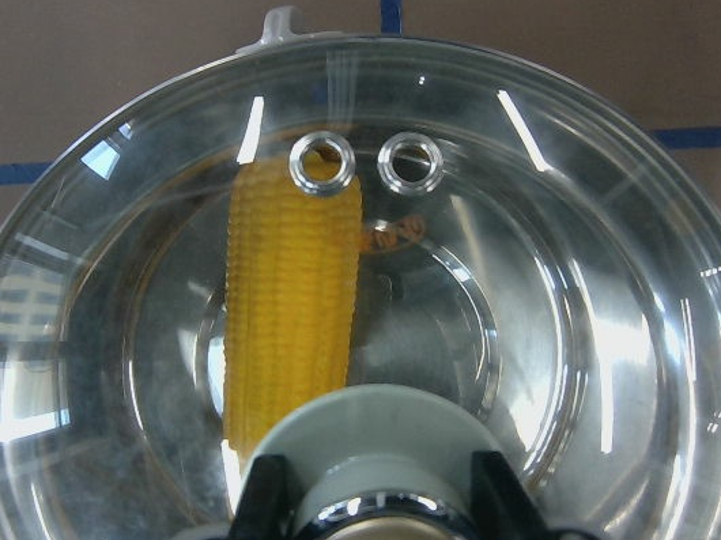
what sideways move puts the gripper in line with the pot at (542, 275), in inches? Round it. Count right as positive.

+3

